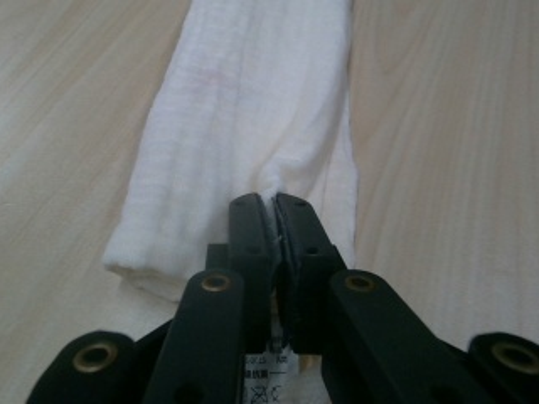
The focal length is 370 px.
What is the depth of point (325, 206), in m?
0.109
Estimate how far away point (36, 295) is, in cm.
11.3
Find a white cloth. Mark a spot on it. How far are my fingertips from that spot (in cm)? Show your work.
Where the fingertips would meet: pixel (263, 226), depth: about 11.4 cm
White cloth: pixel (248, 133), depth: about 12.7 cm
Forward = object depth - fingertip depth = 12.7 - 11.4 = 1.3 cm
Right of the fingertips: about -0.4 cm
Down from the fingertips: about -3.1 cm
Total distance = sqrt(forward^2 + right^2 + down^2) = sqrt(1.3^2 + (-0.4)^2 + (-3.1)^2) = 3.4 cm
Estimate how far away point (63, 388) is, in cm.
5.1
